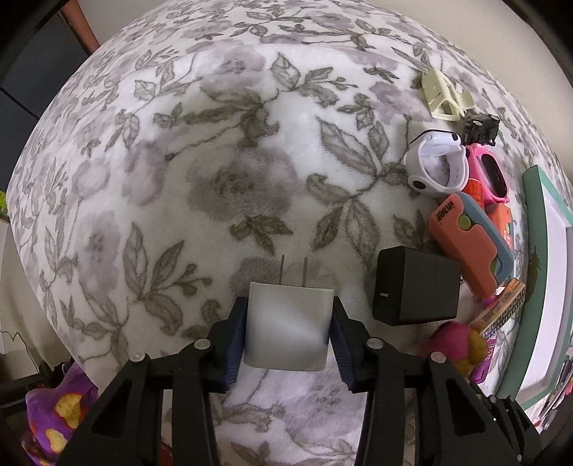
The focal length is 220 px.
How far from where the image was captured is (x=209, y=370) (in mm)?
66

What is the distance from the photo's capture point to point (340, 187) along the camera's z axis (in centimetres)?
13.1

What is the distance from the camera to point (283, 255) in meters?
0.126

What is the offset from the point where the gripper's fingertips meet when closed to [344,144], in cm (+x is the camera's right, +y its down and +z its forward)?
(4.1, -10.4, 0.5)

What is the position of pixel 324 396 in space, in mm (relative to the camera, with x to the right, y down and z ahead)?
(24, 95, 114)

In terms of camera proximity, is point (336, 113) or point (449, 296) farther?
point (336, 113)

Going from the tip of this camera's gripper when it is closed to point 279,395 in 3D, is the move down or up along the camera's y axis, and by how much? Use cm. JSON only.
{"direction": "down", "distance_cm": 5.8}

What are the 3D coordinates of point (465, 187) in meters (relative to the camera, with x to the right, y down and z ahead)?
(0.132, -0.043, 0.118)

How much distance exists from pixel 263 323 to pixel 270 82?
176 millimetres

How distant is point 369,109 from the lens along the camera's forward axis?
142 mm

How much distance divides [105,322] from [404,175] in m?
0.245

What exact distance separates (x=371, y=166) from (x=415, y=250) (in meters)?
0.066

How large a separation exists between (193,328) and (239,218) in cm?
7.3

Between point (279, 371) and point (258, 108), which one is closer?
point (279, 371)

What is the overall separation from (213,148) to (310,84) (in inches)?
3.76

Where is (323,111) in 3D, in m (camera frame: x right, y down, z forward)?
(0.028, -0.100, 0.140)

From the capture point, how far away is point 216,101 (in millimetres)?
141

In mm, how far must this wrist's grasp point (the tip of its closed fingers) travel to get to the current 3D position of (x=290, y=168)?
84

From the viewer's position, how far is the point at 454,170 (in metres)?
0.127

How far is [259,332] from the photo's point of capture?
0.097m

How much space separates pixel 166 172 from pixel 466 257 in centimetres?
20.5

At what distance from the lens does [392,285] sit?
0.338 ft

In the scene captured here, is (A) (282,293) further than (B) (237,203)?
No

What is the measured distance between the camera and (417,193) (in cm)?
13.2

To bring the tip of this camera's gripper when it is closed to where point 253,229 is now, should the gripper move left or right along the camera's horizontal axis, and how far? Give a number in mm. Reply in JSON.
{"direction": "left", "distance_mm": 19}
